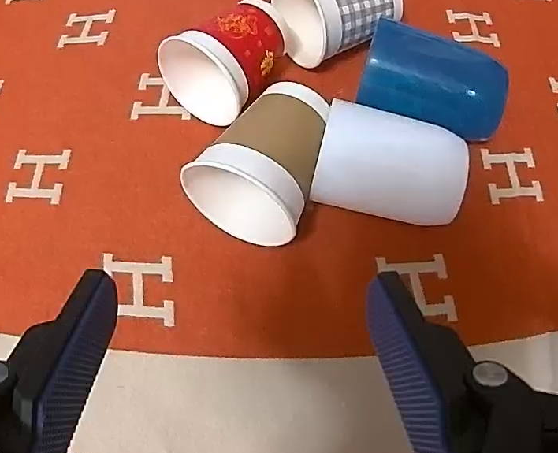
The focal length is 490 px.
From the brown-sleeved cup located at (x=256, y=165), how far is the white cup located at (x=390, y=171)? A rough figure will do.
8 centimeters
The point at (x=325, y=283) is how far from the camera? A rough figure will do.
30 centimeters
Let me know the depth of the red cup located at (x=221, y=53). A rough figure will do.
29 centimeters
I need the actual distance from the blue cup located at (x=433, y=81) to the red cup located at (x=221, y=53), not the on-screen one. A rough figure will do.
14 centimeters
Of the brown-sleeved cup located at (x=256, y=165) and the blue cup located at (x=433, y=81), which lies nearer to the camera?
The brown-sleeved cup
